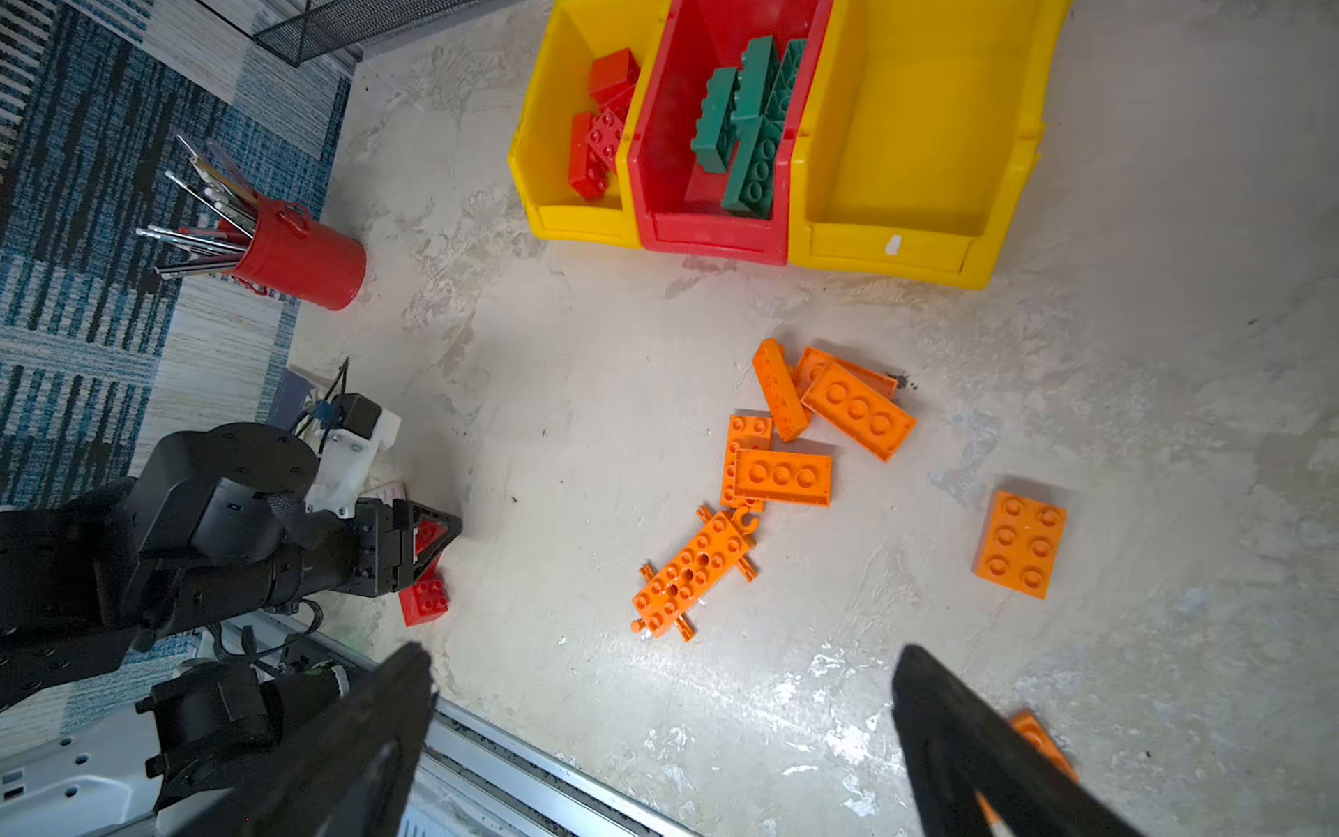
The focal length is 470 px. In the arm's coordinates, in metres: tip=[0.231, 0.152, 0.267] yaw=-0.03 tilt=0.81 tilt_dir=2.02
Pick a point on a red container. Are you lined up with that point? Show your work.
Red container: at (685, 222)
Going straight down, the gripper lands at: (820, 574)
Error right in the image ~ -0.071 m
Error up in the image ~ 0.237 m
Image right, in the arm's axes = (cos(yaw), sin(yaw)) = (cos(-0.03), sin(-0.03)) = (1.000, -0.030)
Image up, in the arm's axes = (-sin(yaw), cos(yaw)) = (0.030, 1.000)
Move = error right * image right + error up * image up = -0.071 * (1.000, -0.030) + 0.237 * (0.030, 1.000) = (-0.064, 0.239) m
New position = tip + move = (0.231, 0.152) + (-0.064, 0.239) = (0.167, 0.391) m
Distance to move = sqrt((-0.064)**2 + 0.239**2) = 0.247 m
Lined up (within 0.02 m)? 0.247 >= 0.02, so no
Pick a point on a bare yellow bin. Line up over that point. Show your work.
Bare yellow bin: at (923, 126)
Going straight down, the gripper lands at: (820, 574)
Error right in the image ~ 0.094 m
Error up in the image ~ 0.284 m
Image right, in the arm's axes = (cos(yaw), sin(yaw)) = (cos(-0.03), sin(-0.03)) = (1.000, -0.030)
Image up, in the arm's axes = (-sin(yaw), cos(yaw)) = (0.030, 1.000)
Move = error right * image right + error up * image up = 0.094 * (1.000, -0.030) + 0.284 * (0.030, 1.000) = (0.103, 0.281) m
New position = tip + move = (0.231, 0.152) + (0.103, 0.281) = (0.334, 0.433) m
Distance to move = sqrt(0.103**2 + 0.281**2) = 0.299 m
Lined up to begin with (within 0.02 m)? 0.299 >= 0.02, so no
